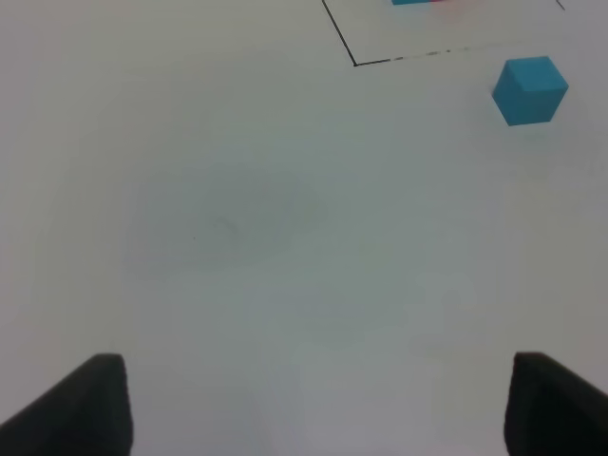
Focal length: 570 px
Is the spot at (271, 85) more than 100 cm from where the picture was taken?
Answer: No
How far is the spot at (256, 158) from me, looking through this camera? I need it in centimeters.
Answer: About 46.1 cm
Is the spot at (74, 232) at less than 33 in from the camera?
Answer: Yes
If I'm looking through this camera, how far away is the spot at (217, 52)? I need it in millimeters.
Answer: About 536 mm
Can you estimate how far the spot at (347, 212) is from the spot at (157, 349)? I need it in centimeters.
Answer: About 16.9 cm
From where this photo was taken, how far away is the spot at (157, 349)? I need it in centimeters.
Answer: About 35.6 cm
